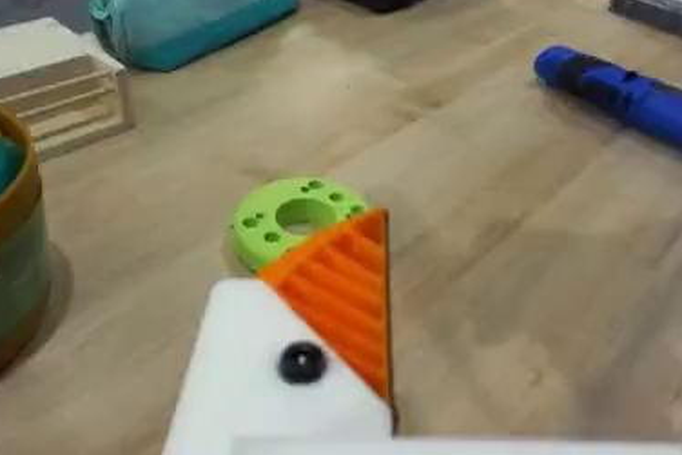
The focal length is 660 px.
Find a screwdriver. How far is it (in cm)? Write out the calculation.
Location: (681, 118)
Opposite edges: (648, 133), (668, 85)
Apparent size = √((668 - 648)² + (133 - 85)²) = 52 px
Actual size ≈ 4.4 cm
Depth = focal length × actual size / apparent size = 660 × 4.4 / 52 = 55.8 cm
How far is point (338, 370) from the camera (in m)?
0.15
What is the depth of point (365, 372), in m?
0.16
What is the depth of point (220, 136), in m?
0.51
